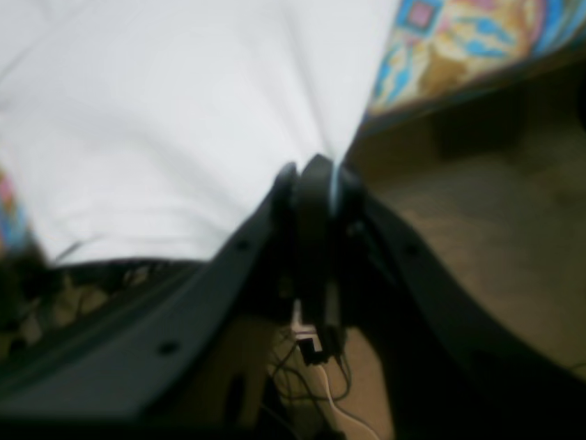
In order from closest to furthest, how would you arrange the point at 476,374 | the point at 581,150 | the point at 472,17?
the point at 476,374
the point at 472,17
the point at 581,150

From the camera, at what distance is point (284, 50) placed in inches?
5.26

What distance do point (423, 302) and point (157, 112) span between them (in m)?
0.129

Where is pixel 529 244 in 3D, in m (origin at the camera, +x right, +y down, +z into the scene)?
(0.524, 0.054, 0.806)

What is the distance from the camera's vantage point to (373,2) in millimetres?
132

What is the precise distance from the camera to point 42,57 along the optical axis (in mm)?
168

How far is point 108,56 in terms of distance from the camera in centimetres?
15.4

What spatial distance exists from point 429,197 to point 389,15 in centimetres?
76.2

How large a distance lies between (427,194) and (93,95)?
2.577 feet

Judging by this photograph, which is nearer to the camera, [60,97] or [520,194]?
[60,97]

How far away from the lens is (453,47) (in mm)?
132

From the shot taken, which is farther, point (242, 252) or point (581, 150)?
point (581, 150)

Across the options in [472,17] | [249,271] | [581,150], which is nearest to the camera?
[249,271]

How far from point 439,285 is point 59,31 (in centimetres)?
18.1

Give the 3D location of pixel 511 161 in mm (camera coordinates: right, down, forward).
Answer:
(469, -126, 782)

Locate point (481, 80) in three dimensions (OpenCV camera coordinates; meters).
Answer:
(0.070, -0.051, 0.135)

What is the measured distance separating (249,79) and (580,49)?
4.71 inches

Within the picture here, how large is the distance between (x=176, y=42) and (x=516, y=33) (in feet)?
0.403

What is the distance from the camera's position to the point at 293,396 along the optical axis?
1011 mm

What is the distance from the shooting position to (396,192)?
860 millimetres

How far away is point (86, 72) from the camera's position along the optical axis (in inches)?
6.21

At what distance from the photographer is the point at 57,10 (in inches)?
6.66

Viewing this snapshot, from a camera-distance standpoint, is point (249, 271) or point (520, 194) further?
point (520, 194)
